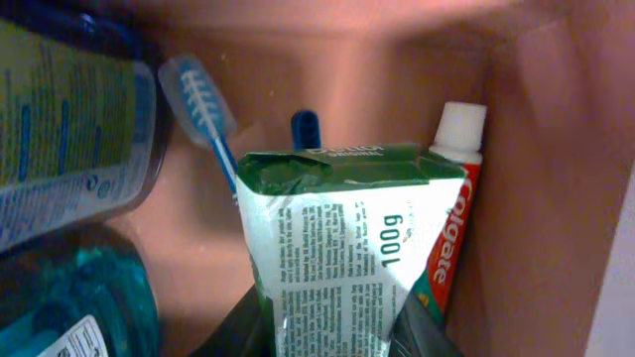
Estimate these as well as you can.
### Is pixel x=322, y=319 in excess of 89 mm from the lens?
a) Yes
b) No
b

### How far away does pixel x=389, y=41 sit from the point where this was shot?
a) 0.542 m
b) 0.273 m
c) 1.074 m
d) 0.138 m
d

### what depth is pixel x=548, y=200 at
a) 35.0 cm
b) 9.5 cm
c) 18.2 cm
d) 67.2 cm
b

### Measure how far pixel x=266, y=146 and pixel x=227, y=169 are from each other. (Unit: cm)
2.5 cm.

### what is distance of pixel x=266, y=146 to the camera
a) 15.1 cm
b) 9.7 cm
a

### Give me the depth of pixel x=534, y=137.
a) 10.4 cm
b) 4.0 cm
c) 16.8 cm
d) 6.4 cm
a

